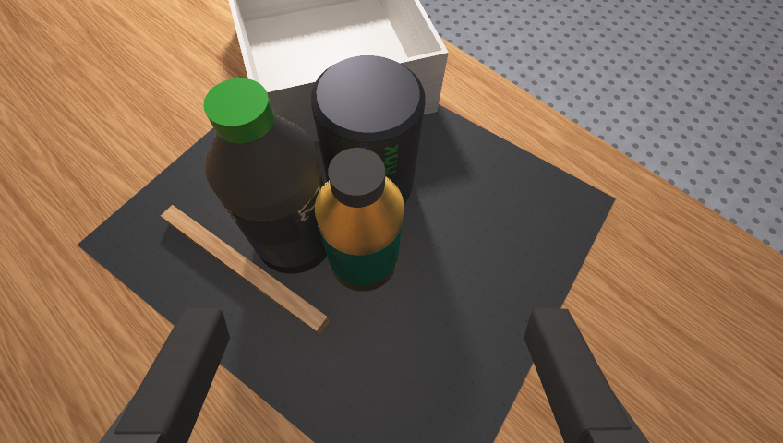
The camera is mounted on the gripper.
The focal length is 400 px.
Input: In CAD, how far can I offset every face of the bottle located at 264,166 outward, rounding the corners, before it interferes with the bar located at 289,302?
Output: 6 mm
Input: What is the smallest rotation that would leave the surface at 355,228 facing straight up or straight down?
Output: 60°
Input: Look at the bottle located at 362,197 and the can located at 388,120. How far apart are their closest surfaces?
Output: 7 mm
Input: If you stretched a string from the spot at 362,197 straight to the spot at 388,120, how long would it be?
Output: 65 mm
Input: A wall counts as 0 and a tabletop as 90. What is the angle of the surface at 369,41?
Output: 90°
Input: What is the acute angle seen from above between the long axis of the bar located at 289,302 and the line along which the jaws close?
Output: 35°
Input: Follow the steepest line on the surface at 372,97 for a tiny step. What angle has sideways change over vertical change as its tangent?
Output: 90°
